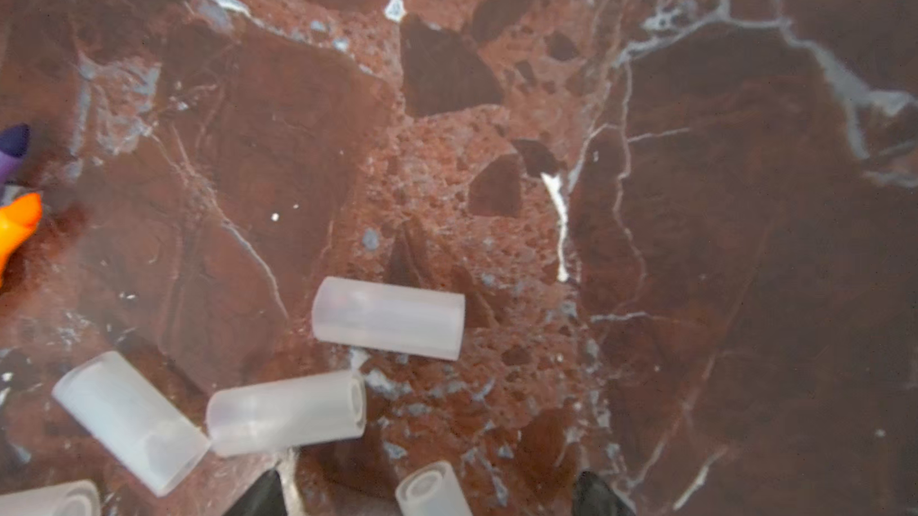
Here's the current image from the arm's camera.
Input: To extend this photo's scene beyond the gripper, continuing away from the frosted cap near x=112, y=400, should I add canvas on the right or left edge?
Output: right
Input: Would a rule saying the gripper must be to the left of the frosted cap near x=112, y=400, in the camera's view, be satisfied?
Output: no
